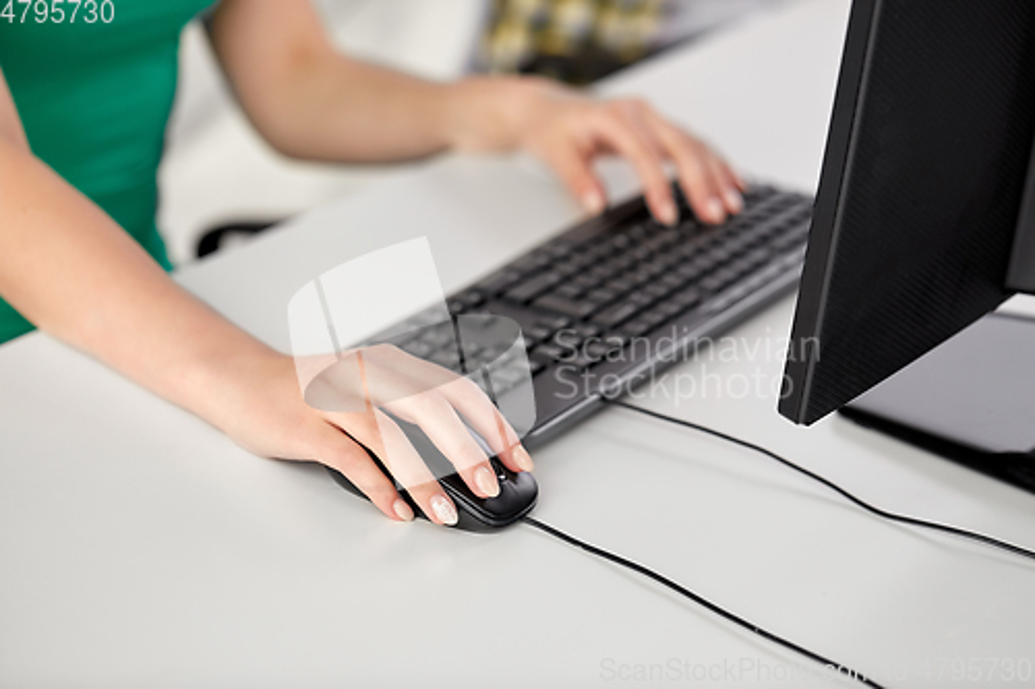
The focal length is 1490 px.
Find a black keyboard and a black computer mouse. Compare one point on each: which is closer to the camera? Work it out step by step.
Black keyboard: at (628, 298), depth ≈ 90.5 cm
Black computer mouse: at (458, 489), depth ≈ 75.5 cm
Compare the depths: 75.5 < 90.5
Closer to the camera: black computer mouse
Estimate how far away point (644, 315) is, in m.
0.892
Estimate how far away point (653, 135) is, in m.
1.117
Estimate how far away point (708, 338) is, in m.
0.893
